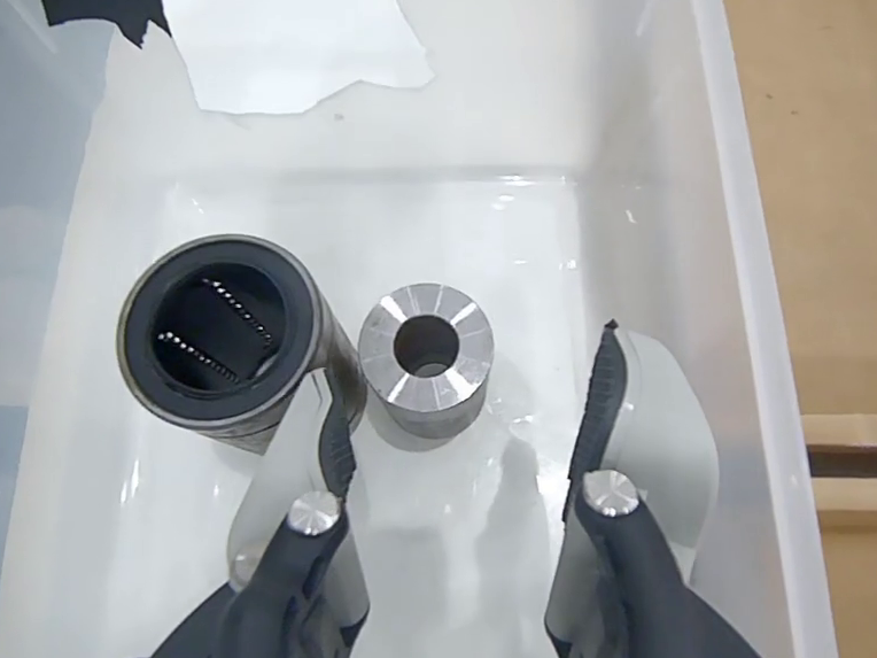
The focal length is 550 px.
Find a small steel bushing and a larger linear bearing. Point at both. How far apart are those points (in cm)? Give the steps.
Small steel bushing: at (429, 356), depth ≈ 16.7 cm
Larger linear bearing: at (219, 342), depth ≈ 16.7 cm
Gap in the image plane ≈ 6.5 cm
Depth gap = 16.7 - 16.7 = 0.0 cm
Distance = sqrt(gap in the image plane^2 + depth gap^2) = sqrt(6.5^2 + 0.0^2) = 6.5 cm
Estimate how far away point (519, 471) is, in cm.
19.9
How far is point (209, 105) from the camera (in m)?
0.188
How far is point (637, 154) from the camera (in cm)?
17.3
